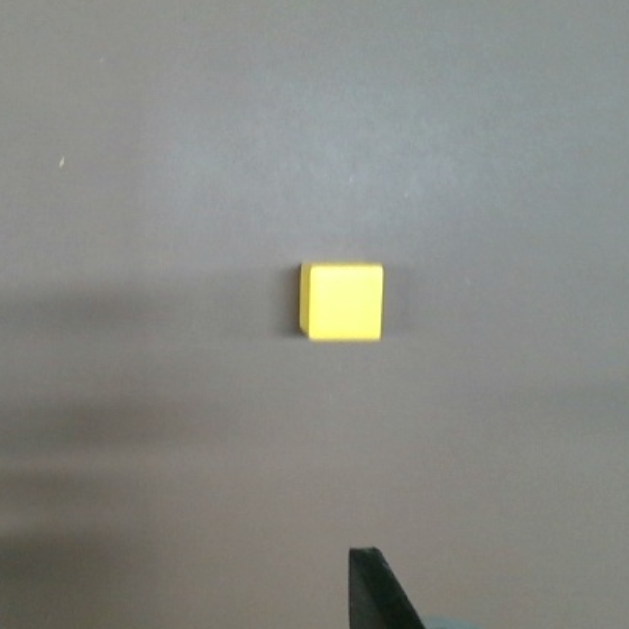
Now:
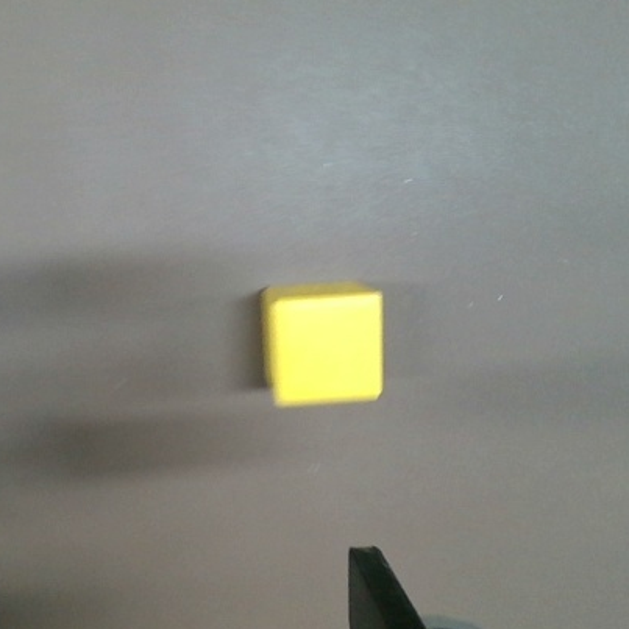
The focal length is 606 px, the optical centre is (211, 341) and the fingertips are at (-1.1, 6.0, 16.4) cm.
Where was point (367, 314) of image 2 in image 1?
[372, 280]
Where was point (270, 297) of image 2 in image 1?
[305, 267]
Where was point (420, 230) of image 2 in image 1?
[414, 229]
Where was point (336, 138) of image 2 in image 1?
[359, 161]
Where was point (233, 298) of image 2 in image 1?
[277, 270]
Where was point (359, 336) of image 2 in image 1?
[366, 294]
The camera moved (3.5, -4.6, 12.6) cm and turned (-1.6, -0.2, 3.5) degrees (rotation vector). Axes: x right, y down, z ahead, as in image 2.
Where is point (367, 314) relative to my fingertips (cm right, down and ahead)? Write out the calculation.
Match in image 1: (372, 280)
Lens distortion: small
Corrected for the turn = (372, 280) rotated by (1.6, 0.2, -3.5) degrees = (370, 253)
Shift in y = 253 - 314 = -61 px
Pixels from centre = 253 - 341 = -88 px
Depth = (focal length * move down - pixels from centre * move ahead) / shift = (606 * (-4.6) - (-88) * 12.6) / (-61) = (-2787.6 - (-1108.8)) / (-61) = -1678.8 / (-61) = 27.5 cm
Right of the camera = (x - centre x) * depth / focal length = (367 - 211) * 27.5 / 606 = 7.1 cm
Down from the camera = (y - centre y) * depth / focal length = (314 - 341) * 27.5 / 606 = -1.2 cm
From the fingertips = (right, down, depth) - fingertips = (7.1, -1.2, 27.5) - (-1.1, 6.0, 16.4) = (8.2, -7.2, 11.1) cm
Would the fingertips close on that exact spot? no
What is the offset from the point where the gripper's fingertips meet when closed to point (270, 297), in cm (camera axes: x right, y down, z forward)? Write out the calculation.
Match in image 1: (305, 267)
Lens distortion: small
Corrected for the turn = (305, 267) rotated by (1.6, 0.2, -3.5) degrees = (302, 244)
Shift in y = 244 - 297 = -53 px
Pixels from centre = 244 - 341 = -97 px
Depth = (focal length * move down - pixels from centre * move ahead) / shift = (606 * (-4.6) - (-97) * 12.6) / (-53) = (-2787.6 - (-1222.2)) / (-53) = -1565.4 / (-53) = 29.5 cm
Right of the camera = (x - centre x) * depth / focal length = (270 - 211) * 29.5 / 606 = 2.9 cm
Down from the camera = (y - centre y) * depth / focal length = (297 - 341) * 29.5 / 606 = -2.1 cm
From the fingertips = (right, down, depth) - fingertips = (2.9, -2.1, 29.5) - (-1.1, 6.0, 16.4) = (4.0, -8.1, 13.1) cm
Would the fingertips close on that exact spot? no
